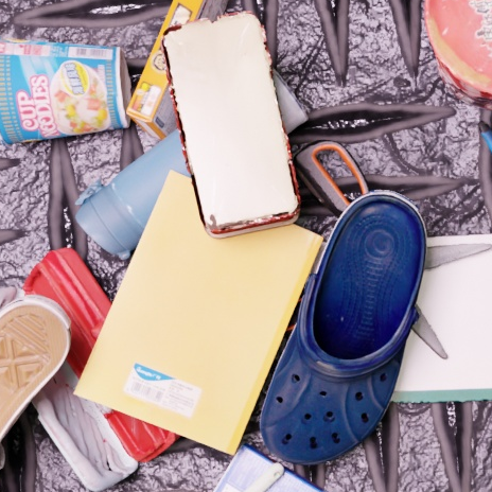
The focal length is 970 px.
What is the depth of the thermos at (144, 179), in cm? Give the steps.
Edges: (90, 237), (286, 85)
Physical span across the line of sight ≈ 22.1 cm
Span in the image = √((286 - 90)² + (237 - 85)²) = 248 px
Distance from the camera = focal length · physical span / span in the image = 970 · 22.1 / 248 = 86.4 cm
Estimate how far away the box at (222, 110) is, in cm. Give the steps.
Edges: (210, 20), (255, 231)
Physical span across the line of sight ≈ 17.5 cm
Span in the image = √((255 - 210)² + (231 - 20)²) = 216 px
Distance from the camera = focal length · physical span / span in the image = 970 · 17.5 / 216 = 78.6 cm
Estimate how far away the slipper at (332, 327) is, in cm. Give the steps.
Edges: (398, 193), (297, 464)
Physical span across the line of sight ≈ 24.2 cm
Span in the image = √((398 - 297)² + (464 - 193)²) = 289 px
Distance from the camera = focal length · physical span / span in the image = 970 · 24.2 / 289 = 81.2 cm
